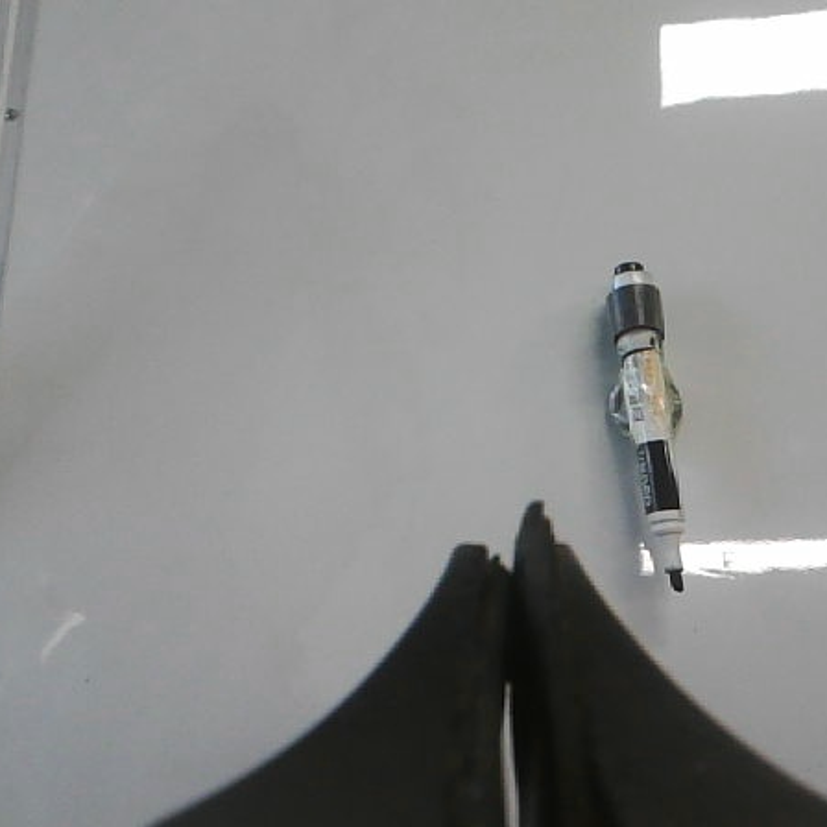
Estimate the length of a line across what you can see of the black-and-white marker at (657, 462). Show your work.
True span ≈ 13.6 cm
Endpoints: (624, 263), (678, 589)
Apparent span = √((678 − 624)² + (589 − 263)²) = 330 px
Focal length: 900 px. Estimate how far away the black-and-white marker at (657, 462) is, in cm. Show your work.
Depth = focal length × true span ÷ apparent span = 900 × 13.6 ÷ 330 = 37.1 cm
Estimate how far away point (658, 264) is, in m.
0.406
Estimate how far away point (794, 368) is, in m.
0.390
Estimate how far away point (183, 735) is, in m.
0.369
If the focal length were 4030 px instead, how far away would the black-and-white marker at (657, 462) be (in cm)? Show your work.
Depth = focal length × true span ÷ apparent span = 4030 × 13.6 ÷ 330 = 166.1 cm
